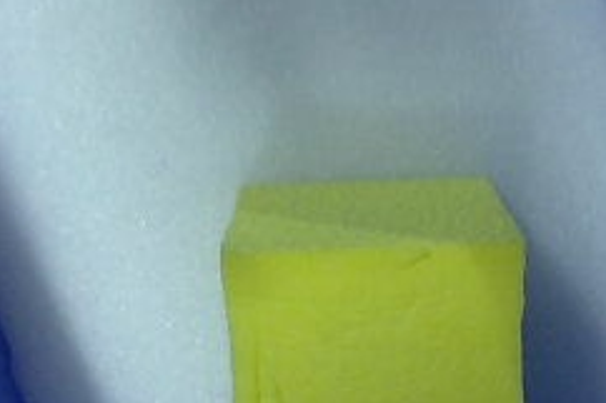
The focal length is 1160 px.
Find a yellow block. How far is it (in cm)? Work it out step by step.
Position in the image: (374, 291)
Endpoints: (232, 373), (520, 361)
Span in the image = √((520 - 232)² + (373 - 361)²) = 288 px
Actual span ≈ 5.5 cm
Distance from the camera = focal length · actual span / span in the image = 1160 · 5.5 / 288 = 22.2 cm
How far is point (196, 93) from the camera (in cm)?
26.9
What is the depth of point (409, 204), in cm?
25.2
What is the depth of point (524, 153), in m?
0.273
